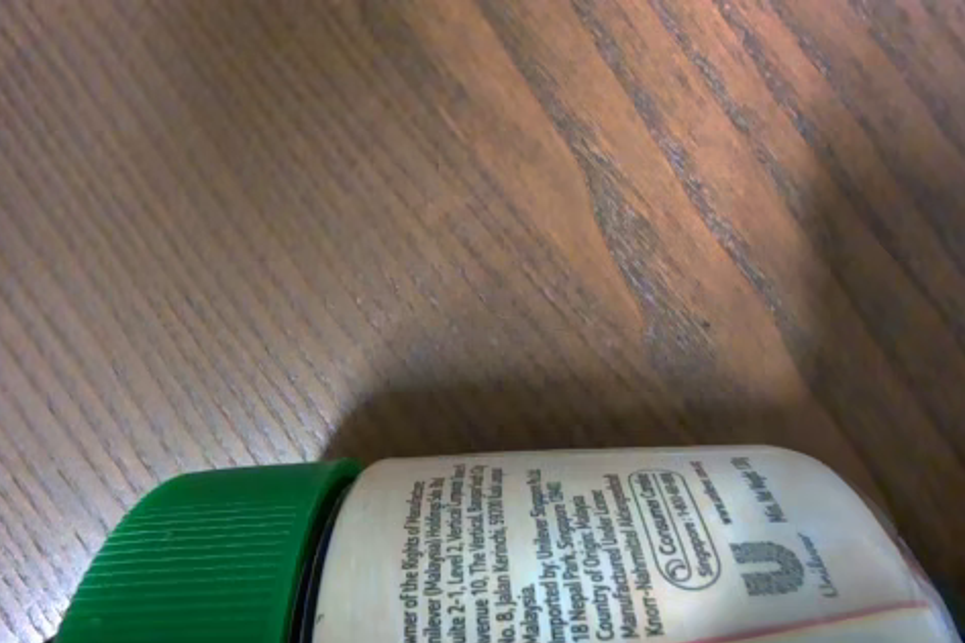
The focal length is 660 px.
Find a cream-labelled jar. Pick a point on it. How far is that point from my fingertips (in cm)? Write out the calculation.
Where the fingertips would meet: at (496, 607), depth ≈ 9.5 cm
Cream-labelled jar: at (668, 595), depth ≈ 6.0 cm
Forward = object depth - fingertip depth = 6.0 - 9.5 = -3.5 cm
Right of the fingertips ≈ 1.6 cm
Down from the fingertips ≈ -1.4 cm
Distance = √(forward² + right² + down²) = √((-3.5)² + 1.6² + (-1.4)²) = 4.1 cm
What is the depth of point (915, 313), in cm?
12.0
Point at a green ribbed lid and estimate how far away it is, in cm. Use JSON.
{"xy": [188, 601], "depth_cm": 6.5}
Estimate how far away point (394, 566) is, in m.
0.065
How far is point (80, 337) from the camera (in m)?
0.125
